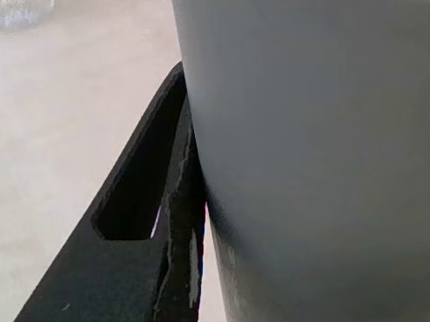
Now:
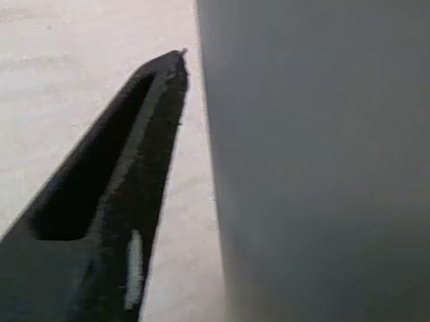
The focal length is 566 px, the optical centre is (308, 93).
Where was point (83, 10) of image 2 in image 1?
[42, 191]
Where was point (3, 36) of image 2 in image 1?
out of view
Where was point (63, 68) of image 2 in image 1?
[24, 253]
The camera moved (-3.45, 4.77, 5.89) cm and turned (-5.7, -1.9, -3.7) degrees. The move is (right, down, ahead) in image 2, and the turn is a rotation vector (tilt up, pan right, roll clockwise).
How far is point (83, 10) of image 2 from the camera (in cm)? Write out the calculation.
Same point in image 1: (42, 191)
Lens distortion: small
Without the rotation = (42, 191) rotated by (5.7, 1.9, 3.7) degrees = (63, 117)
Shift in y = 117 - 10 = 107 px
Pixels from centre = 117 - 93 = 24 px
Depth = (focal length × move down - pixels from centre × move ahead) / shift = (566 × 4.77 - 24 × 5.89) / 107 = (2699.82 - 141.36) / 107 = 2558.46 / 107 = 23.9 cm
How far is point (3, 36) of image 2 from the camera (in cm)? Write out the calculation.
Same point in image 1: out of view, so can't triangulate
Estimated depth ≈ 21.8 cm
